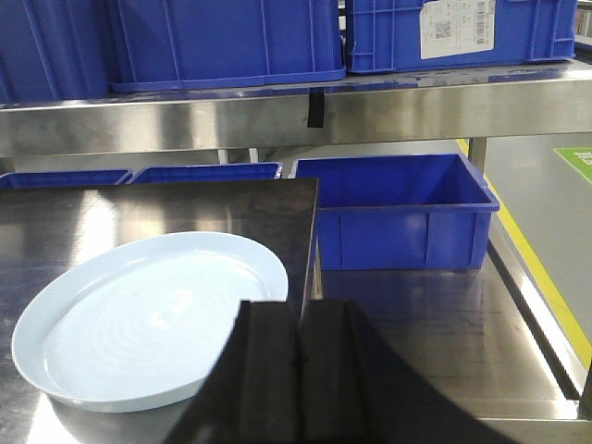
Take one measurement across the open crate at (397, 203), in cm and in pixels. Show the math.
Real size ~ 30.2 cm
Endpoints: (396, 156), (399, 269)
Size in the image = sqrt((399 - 396)**2 + (269 - 156)**2) = 113 px
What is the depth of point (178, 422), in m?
0.08
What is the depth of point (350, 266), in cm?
115.5
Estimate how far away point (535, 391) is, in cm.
75.7
